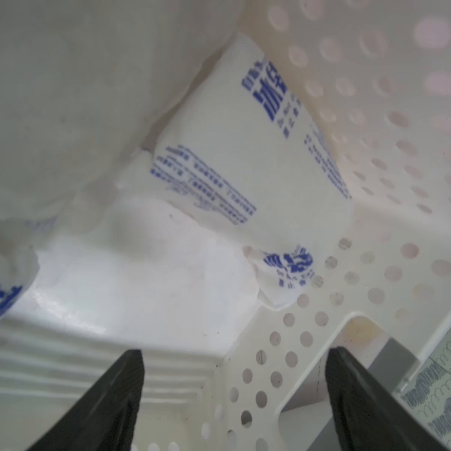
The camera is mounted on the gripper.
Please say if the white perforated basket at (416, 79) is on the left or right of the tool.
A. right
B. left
A.
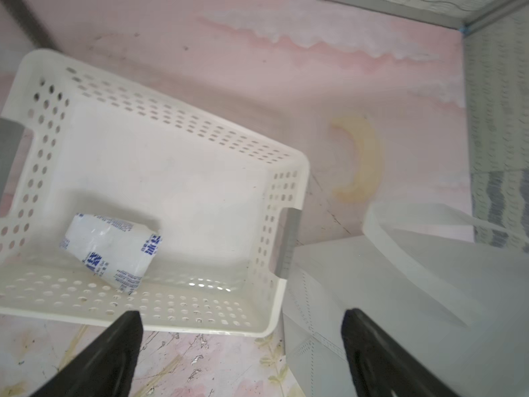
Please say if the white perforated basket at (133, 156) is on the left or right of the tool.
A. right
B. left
B.
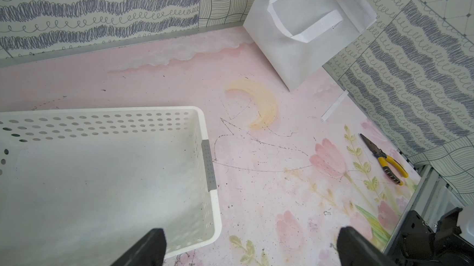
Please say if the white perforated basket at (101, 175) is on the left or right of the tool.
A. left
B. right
A.
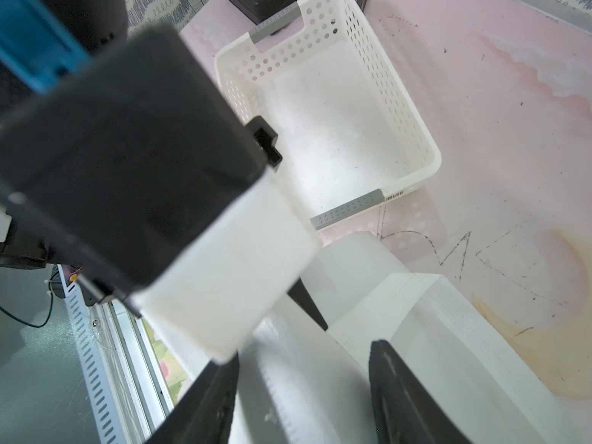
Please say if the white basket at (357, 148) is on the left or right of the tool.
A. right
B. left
A.
